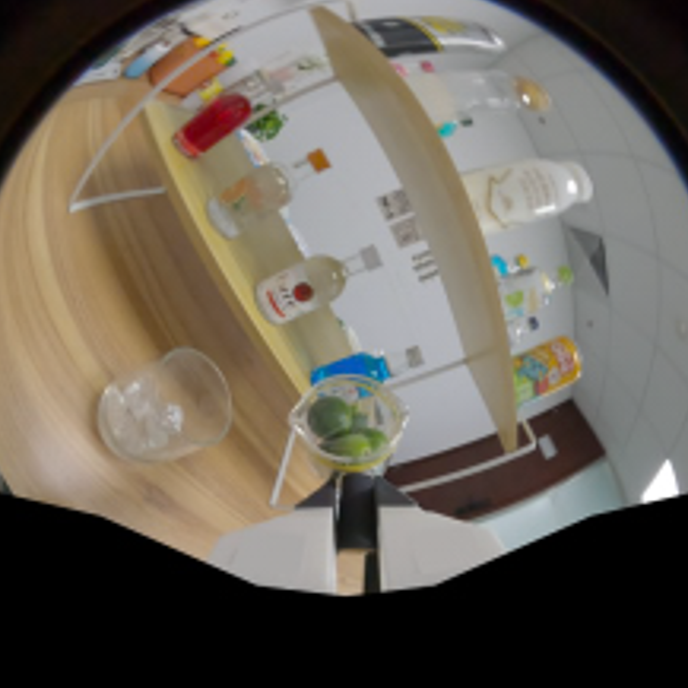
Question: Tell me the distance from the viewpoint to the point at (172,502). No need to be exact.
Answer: 203 millimetres

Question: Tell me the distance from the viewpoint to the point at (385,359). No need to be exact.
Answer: 239 millimetres

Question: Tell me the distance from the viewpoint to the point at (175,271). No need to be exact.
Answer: 328 millimetres

